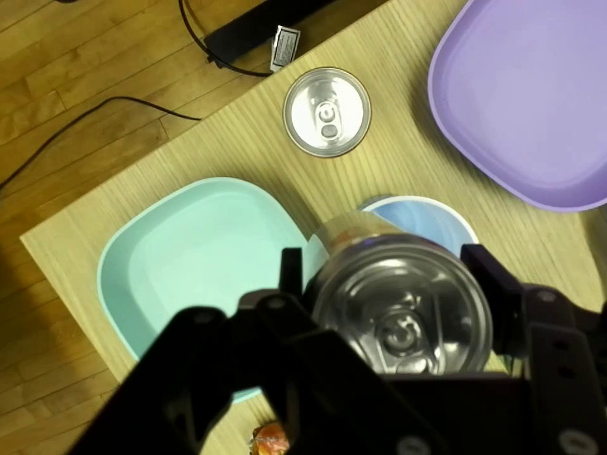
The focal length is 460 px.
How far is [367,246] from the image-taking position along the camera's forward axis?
14.9 centimetres

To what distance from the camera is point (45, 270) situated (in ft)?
1.418

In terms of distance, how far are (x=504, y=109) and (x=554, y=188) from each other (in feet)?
0.252

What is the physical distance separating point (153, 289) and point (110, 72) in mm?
863

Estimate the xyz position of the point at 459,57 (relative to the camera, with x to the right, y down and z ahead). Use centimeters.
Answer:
(12.5, -13.6, 37.2)

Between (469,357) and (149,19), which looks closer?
(469,357)

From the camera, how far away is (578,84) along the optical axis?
36.9cm

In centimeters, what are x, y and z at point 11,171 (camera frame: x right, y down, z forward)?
(-74.5, -14.3, 117.2)

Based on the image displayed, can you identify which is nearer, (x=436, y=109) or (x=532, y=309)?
(x=532, y=309)

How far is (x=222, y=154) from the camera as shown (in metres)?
0.401

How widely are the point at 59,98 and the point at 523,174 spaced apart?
1109 mm

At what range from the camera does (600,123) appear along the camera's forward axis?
1.224ft

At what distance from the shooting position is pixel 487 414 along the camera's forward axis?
0.088 meters

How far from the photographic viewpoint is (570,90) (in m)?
0.370

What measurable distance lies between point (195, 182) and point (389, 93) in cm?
18.2

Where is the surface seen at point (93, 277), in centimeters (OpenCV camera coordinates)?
(-19.6, 4.7, 43.0)

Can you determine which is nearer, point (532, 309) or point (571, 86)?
point (532, 309)

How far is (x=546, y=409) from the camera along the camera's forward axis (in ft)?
0.258

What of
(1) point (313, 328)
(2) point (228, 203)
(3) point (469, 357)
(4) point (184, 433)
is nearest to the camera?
(4) point (184, 433)

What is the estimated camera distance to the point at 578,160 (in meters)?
0.379

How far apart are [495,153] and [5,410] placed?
1.493 metres

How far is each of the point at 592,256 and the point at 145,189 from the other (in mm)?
390

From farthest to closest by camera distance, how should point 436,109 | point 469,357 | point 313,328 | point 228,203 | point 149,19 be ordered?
point 149,19 > point 228,203 > point 436,109 > point 469,357 > point 313,328
